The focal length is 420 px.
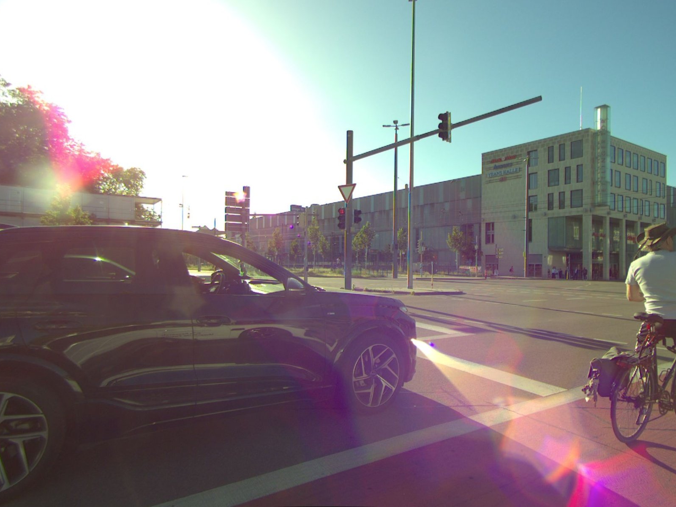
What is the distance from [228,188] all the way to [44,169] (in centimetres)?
3065

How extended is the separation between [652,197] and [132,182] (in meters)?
86.7

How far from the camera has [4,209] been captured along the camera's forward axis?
39066mm

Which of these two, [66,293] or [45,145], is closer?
[66,293]

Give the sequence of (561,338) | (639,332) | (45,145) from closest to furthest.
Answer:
(639,332), (561,338), (45,145)

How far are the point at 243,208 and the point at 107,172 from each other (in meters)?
45.8

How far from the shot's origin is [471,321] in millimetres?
9526

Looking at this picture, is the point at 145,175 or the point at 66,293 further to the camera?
the point at 145,175

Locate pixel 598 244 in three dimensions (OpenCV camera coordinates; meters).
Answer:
(42.71, -1.37, 69.43)

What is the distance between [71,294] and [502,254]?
7445 cm

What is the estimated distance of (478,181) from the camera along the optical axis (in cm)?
7513

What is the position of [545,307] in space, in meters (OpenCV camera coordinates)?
(6.21, 1.55, 12.61)

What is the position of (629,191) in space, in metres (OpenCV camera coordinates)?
(47.14, -9.64, 68.60)

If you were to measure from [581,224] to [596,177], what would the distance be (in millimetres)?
6659

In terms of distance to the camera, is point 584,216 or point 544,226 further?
point 544,226

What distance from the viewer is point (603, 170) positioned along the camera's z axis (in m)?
60.1

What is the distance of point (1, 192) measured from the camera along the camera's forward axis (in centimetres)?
3899

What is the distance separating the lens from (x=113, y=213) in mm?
44388

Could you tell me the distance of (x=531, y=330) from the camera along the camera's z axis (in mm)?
8612

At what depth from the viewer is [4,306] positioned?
2554mm

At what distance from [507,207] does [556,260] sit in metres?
11.2

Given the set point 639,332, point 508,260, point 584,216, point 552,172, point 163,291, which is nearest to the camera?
point 163,291

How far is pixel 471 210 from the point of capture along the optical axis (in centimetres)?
7633
